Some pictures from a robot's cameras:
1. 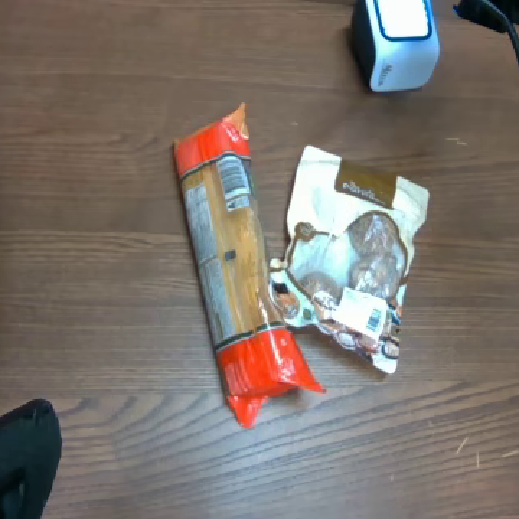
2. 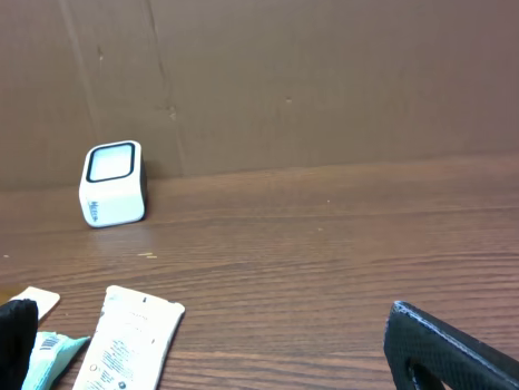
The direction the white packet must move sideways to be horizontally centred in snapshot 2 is right.
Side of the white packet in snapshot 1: right.
